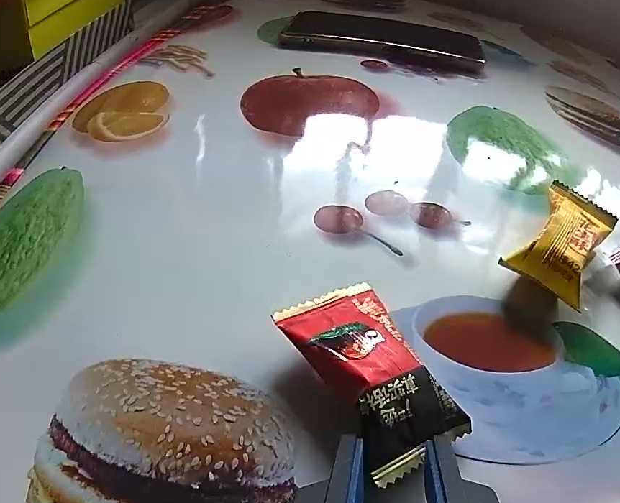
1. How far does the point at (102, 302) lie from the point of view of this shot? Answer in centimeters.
It's about 16.1 centimeters away.
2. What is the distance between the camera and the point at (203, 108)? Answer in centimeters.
The camera is 25.4 centimeters from the point at (203, 108).
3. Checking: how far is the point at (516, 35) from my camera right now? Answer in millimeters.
Its depth is about 404 millimeters.
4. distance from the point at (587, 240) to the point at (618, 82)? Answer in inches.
approx 13.5 inches
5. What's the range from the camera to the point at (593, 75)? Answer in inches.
Roughly 14.3 inches.
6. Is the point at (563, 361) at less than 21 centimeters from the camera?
Yep
